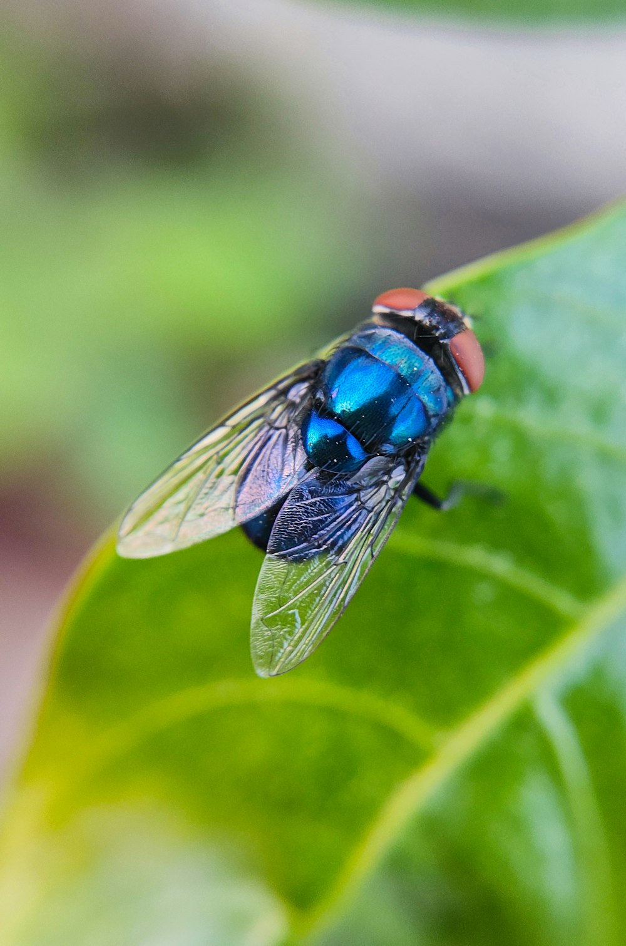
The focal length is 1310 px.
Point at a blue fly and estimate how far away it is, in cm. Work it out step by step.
Location: (318, 467)
Endpoints: (253, 660), (455, 309)
Size in the image = sqrt((455 - 253)**2 + (660 - 309)**2) = 405 px
Physical size ~ 1.2 cm
Distance from the camera = focal length * physical size / size in the image = 1310 * 1.2 / 405 = 3.9 cm
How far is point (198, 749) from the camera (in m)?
0.034
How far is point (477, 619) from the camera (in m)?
0.032
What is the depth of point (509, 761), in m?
0.032
